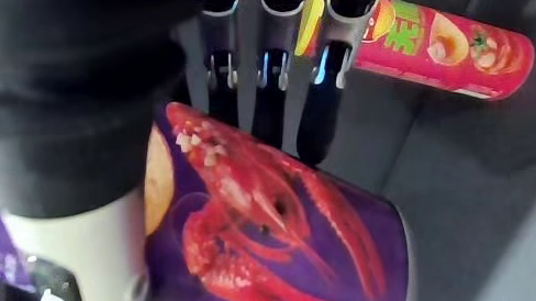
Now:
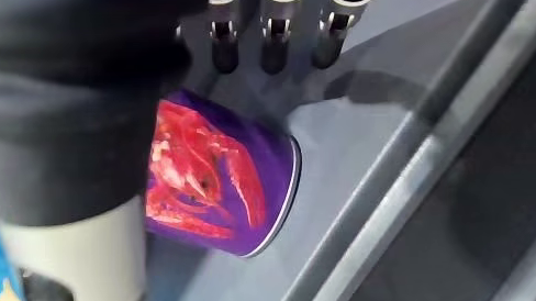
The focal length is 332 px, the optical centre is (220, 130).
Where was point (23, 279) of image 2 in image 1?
on the gripper
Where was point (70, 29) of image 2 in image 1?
on the gripper
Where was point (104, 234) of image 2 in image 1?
on the gripper
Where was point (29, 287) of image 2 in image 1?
on the gripper
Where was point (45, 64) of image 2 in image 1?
on the gripper
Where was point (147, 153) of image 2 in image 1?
on the gripper
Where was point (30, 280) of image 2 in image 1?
on the gripper
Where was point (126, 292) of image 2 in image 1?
on the gripper
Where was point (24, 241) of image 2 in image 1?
on the gripper
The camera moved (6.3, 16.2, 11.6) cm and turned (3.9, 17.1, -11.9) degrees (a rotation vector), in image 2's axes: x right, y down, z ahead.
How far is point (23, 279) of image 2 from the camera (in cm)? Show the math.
Match in image 1: it moves with the camera, so can't triangulate
Depth: about 7.0 cm
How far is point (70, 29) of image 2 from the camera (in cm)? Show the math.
Match in image 1: it moves with the camera, so can't triangulate
Depth: about 4.4 cm
